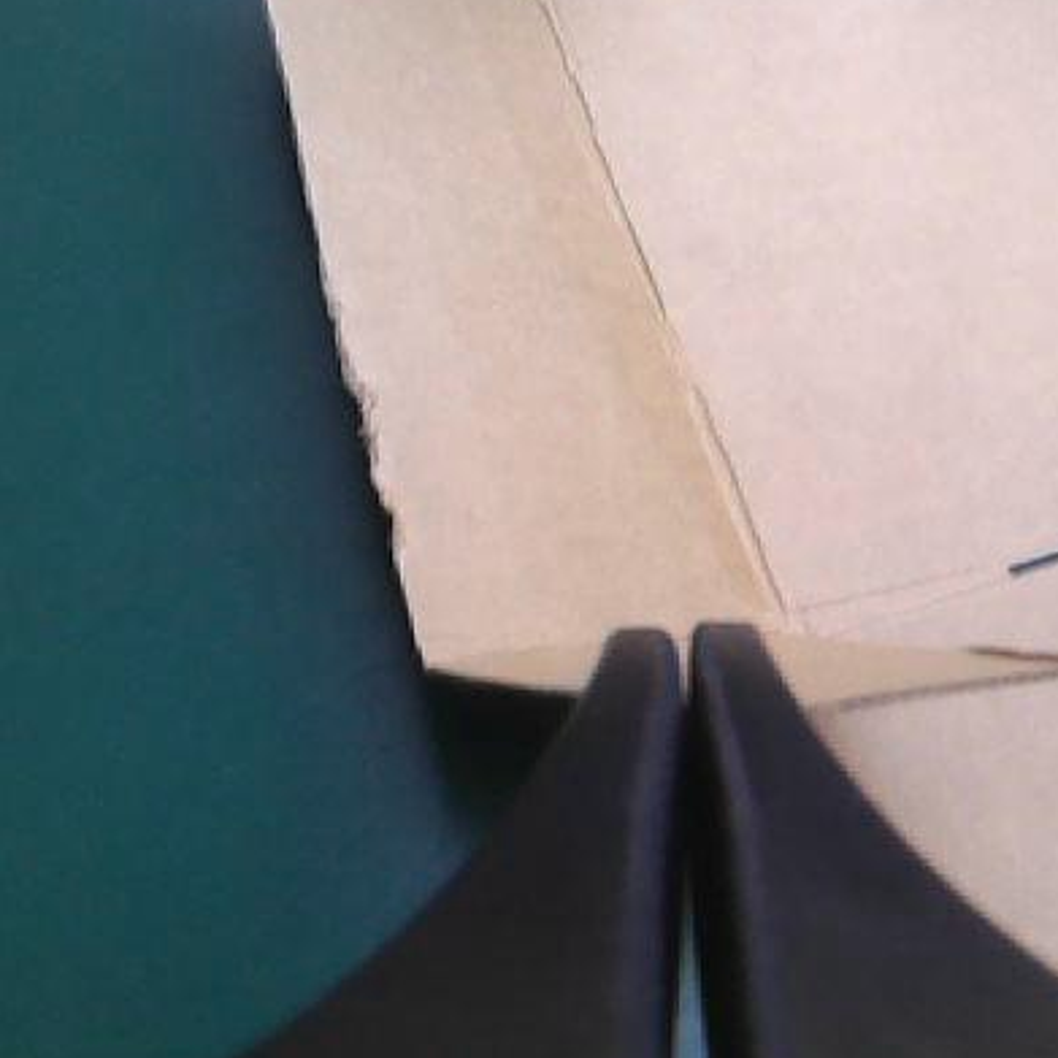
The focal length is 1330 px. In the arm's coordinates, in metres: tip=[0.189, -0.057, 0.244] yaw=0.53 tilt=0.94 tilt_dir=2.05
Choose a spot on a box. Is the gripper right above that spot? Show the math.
Box: pixel (959, 196)
Going straight down, the gripper lands at: (627, 1016)
Offset right in the picture: about 0.093 m
Offset up in the picture: about 0.208 m
Picture right, in the arm's axes = (cos(yaw), sin(yaw)) = (cos(0.53), sin(0.53)) = (0.863, 0.506)
Picture up, in the arm's axes = (-sin(yaw), cos(yaw)) = (-0.506, 0.863)
Move = offset right * picture right + offset up * picture up = 0.093 * (0.863, 0.506) + 0.208 * (-0.506, 0.863) = (-0.025, 0.227) m
Target = tip + move = (0.189, -0.057) + (-0.025, 0.227) = (0.164, 0.170) m
Distance to move = sqrt((-0.025)^2 + 0.227^2) = 0.228 m
Lined up (within 0.02 m)? 0.228 >= 0.02, so no
